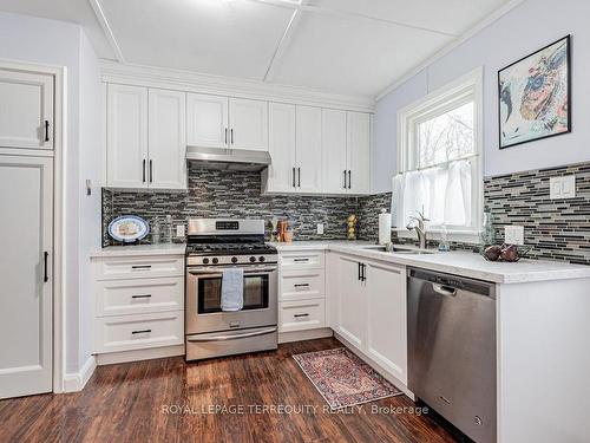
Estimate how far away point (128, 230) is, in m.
2.95
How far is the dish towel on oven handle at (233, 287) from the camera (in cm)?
263.9
